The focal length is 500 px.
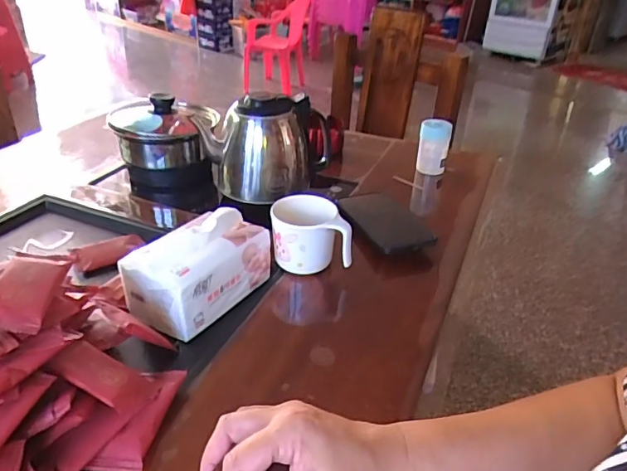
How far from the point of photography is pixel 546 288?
1808mm

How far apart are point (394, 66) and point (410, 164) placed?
754 millimetres

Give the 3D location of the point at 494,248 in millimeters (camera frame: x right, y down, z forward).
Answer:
(734, 52, 2030)

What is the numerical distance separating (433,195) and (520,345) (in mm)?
919

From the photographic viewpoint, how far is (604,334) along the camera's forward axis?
1595mm

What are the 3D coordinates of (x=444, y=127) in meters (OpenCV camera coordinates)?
(0.216, -0.178, 0.822)

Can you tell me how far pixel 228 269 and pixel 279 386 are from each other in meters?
0.135

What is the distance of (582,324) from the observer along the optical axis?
1.640 m

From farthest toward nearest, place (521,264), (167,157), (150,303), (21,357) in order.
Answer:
(521,264), (167,157), (150,303), (21,357)

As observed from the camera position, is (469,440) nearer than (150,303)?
Yes

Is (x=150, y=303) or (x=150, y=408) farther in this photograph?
(x=150, y=303)

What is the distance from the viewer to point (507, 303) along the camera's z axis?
173.6cm

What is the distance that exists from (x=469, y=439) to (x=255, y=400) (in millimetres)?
178

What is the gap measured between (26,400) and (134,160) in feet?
1.768

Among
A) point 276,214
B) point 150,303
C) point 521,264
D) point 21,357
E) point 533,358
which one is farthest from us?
point 521,264

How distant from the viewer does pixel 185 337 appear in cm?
49.3

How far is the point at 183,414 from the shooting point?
41.7cm

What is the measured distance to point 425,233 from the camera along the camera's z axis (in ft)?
2.650

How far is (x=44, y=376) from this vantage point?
372 millimetres

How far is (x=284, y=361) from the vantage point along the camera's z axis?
467 mm

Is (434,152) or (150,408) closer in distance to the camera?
(150,408)

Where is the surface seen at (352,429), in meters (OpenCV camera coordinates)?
(0.026, 0.130, 0.334)

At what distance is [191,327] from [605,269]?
6.444 feet
